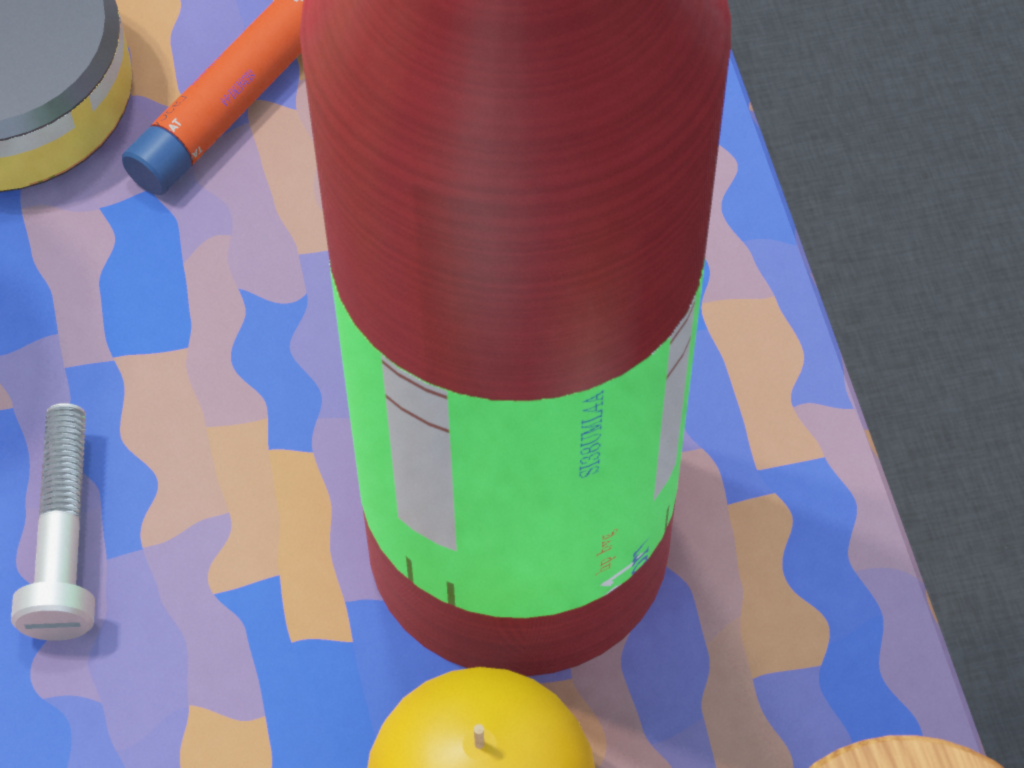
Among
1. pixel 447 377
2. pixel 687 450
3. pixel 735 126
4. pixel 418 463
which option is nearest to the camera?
pixel 447 377

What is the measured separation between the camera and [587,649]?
0.635m

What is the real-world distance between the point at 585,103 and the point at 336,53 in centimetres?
5.2

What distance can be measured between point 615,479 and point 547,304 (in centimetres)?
9.1

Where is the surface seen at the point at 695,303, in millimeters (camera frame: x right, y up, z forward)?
(42, 19, 526)

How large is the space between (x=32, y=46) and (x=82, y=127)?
0.029 meters

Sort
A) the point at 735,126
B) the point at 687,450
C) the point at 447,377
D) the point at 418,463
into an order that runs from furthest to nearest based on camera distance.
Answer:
the point at 735,126 > the point at 687,450 > the point at 418,463 > the point at 447,377

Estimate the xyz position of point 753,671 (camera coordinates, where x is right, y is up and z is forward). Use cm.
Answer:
(6.8, -8.1, 64.1)

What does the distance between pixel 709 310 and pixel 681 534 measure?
0.078m

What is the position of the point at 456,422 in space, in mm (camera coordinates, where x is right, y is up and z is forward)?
(-13, -9, 520)

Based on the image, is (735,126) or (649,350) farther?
(735,126)

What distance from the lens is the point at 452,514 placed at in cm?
56.1

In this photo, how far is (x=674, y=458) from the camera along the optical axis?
1.920ft

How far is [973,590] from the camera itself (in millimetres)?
1544

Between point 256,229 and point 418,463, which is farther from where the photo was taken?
point 256,229

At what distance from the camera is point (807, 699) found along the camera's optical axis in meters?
0.637

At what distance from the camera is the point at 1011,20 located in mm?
1796

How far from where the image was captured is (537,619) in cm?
60.8

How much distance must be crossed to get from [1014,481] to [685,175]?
3.852ft

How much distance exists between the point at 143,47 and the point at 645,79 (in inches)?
14.03

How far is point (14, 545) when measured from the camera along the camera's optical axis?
662 millimetres

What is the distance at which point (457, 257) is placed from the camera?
0.460m
